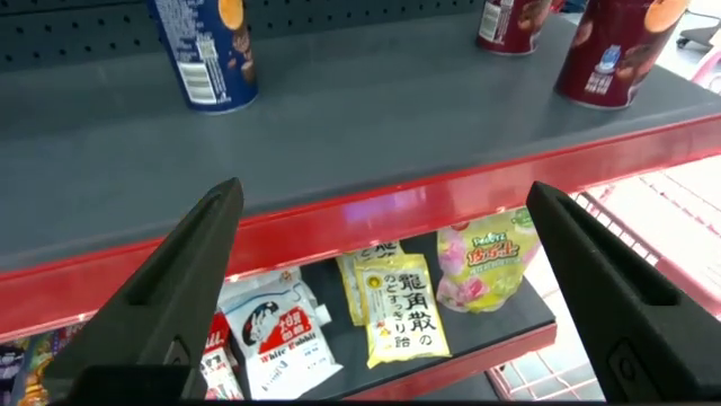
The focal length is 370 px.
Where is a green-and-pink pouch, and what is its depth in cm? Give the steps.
Pixel: (484, 263)
Endpoints: (442, 275), (532, 253)
Apparent size = sqrt((532 - 442)**2 + (275 - 253)**2) = 93 px
Actual size ~ 14.2 cm
Depth = focal length * actual size / apparent size = 370 * 14.2 / 93 = 56.5 cm
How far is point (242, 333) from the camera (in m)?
0.568
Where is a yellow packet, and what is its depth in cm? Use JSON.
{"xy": [397, 307], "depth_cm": 61.6}
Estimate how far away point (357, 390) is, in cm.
55.4
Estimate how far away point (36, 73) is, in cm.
40.0
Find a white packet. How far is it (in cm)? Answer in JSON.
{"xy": [276, 333], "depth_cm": 57.1}
